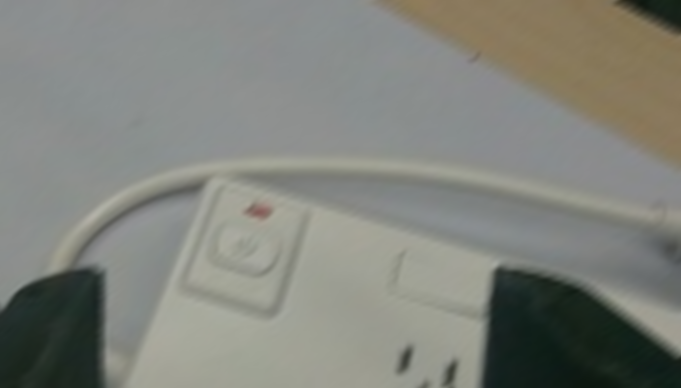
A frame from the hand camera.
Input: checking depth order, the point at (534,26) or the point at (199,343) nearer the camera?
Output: the point at (199,343)
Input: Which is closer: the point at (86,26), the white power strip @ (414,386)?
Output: the white power strip @ (414,386)
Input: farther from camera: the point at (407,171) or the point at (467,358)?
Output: the point at (407,171)
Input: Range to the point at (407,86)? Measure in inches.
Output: 12.0 inches
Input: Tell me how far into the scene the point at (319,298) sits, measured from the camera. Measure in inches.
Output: 8.6 inches
